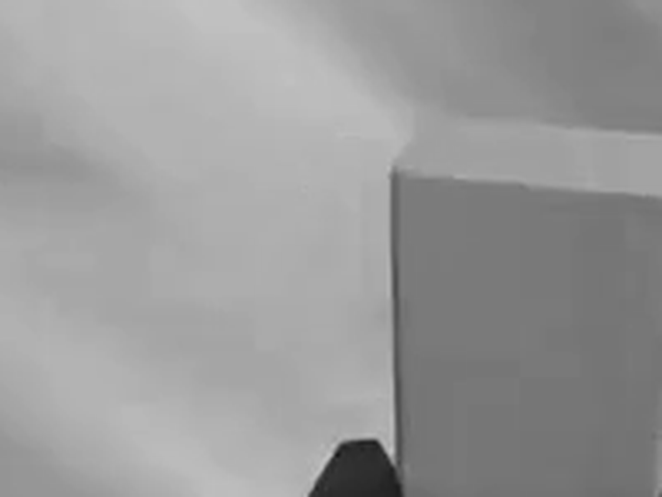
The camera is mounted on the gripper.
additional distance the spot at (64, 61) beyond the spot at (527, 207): 13.3 centimeters
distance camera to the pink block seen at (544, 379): 8.5 centimeters
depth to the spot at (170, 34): 20.7 centimeters
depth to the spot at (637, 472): 8.6 centimeters
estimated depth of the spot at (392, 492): 9.1 centimeters
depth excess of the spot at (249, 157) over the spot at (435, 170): 12.4 centimeters
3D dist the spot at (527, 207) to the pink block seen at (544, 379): 1.5 centimeters
